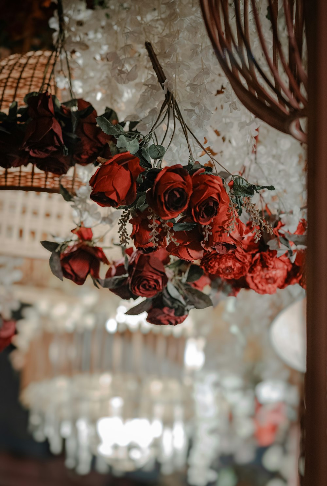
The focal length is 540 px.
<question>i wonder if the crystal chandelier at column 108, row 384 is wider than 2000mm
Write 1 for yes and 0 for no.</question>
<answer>0</answer>
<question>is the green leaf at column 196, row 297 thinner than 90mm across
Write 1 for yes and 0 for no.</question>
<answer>1</answer>
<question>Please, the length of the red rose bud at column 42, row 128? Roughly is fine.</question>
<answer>Best guess, 111mm.</answer>
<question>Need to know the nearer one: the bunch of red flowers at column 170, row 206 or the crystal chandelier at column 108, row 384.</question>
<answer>the bunch of red flowers</answer>
